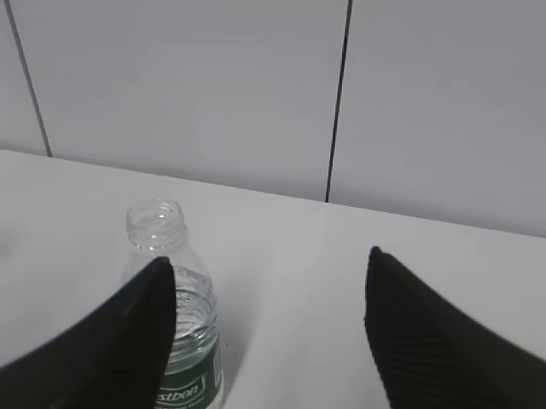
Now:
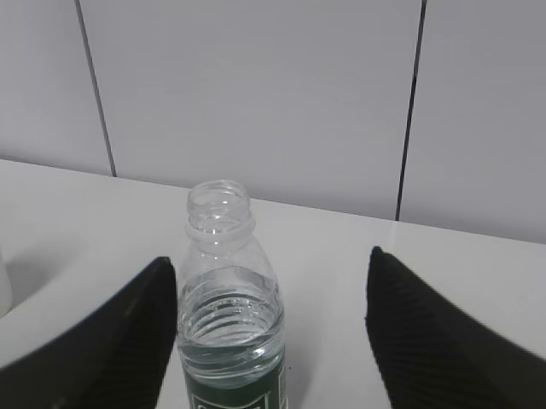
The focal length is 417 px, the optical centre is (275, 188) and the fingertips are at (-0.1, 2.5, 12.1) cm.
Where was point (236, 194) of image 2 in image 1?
[172, 211]
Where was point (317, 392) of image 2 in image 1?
[250, 363]
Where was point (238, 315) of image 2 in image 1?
[178, 307]
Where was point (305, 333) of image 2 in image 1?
[240, 311]
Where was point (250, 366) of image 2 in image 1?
[190, 354]
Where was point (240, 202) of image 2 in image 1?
[176, 219]
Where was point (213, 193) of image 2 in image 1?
[150, 209]
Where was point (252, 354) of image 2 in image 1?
[192, 343]
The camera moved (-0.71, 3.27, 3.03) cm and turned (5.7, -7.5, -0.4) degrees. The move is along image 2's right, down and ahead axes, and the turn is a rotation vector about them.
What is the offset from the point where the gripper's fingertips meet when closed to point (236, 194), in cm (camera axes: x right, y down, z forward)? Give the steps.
Same point in image 1: (172, 211)
Lens distortion: small
Without the rotation = (172, 211) rotated by (-5.7, 7.5, 0.4) degrees = (227, 251)
Disparity in y = 251 - 194 = 57 px
Pixels from centre = 251 - 188 = 63 px
Depth = (focal length * move down - pixels from centre * move ahead) / disparity = (417 * 3.27 - 63 * 3.03) / 57 = (1363.59 - 190.89) / 57 = 1172.7 / 57 = 20.6 cm
Right of the camera = (x - centre x) * depth / focal length = (236 - 275) * 20.6 / 417 = -1.9 cm
Down from the camera = (y - centre y) * depth / focal length = (194 - 188) * 20.6 / 417 = 0.3 cm
Offset = (right, down, depth) - fingertips = (-1.9, 0.3, 20.6) - (-0.1, 2.5, 12.1) = (-1.8, -2.2, 8.5) cm
Is that point where the fingertips would close? no
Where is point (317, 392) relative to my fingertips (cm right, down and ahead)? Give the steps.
Same point in image 1: (250, 363)
Lens distortion: small
Without the rotation = (250, 363) rotated by (-5.7, 7.5, 0.4) degrees = (303, 414)
Disparity in y = 414 - 392 = 22 px
Pixels from centre = 414 - 188 = 226 px
Depth = (focal length * move down - pixels from centre * move ahead) / disparity = (417 * 3.27 - 226 * 3.03) / 22 = (1363.59 - 684.78) / 22 = 678.81 / 22 = 30.9 cm
Right of the camera ~ 3.1 cm
Down from the camera ~ 14.9 cm
Offset = (right, down, depth) - fingertips = (3.1, 14.9, 30.9) - (-0.1, 2.5, 12.1) = (3.2, 12.4, 18.8) cm
Is that point where the fingertips would close? no
